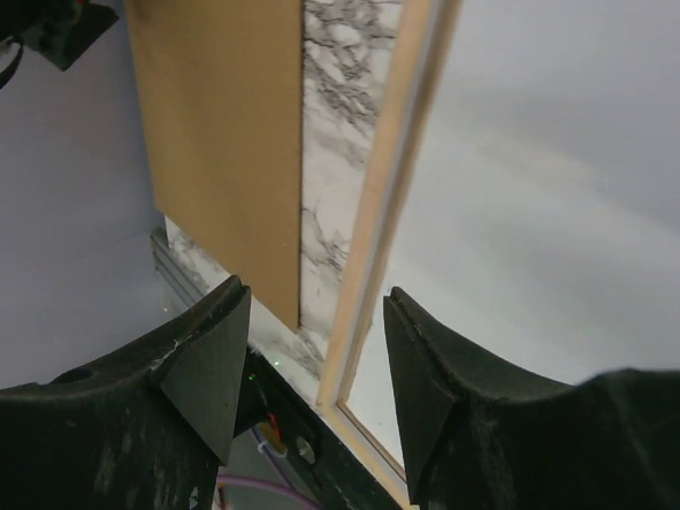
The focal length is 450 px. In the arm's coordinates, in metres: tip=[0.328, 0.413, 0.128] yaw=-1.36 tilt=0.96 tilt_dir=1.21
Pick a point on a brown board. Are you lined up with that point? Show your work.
Brown board: at (215, 21)
Where the gripper would land if it went straight down: (498, 216)
Error right in the picture ≈ -0.250 m
Error up in the picture ≈ 0.094 m
Picture right, in the arm's axes = (cos(yaw), sin(yaw)) = (cos(-1.36), sin(-1.36)) = (0.209, -0.978)
Picture up, in the arm's axes = (-sin(yaw), cos(yaw)) = (0.978, 0.209)
Move = error right × picture right + error up × picture up = -0.250 × (0.209, -0.978) + 0.094 × (0.978, 0.209) = (0.040, 0.264) m
Goal = tip + move = (0.328, 0.413) + (0.040, 0.264) = (0.368, 0.677) m
Length of the move = √(0.040² + 0.264²) = 0.267 m
Lined up (within 0.02 m)? 0.267 ≥ 0.02, so no
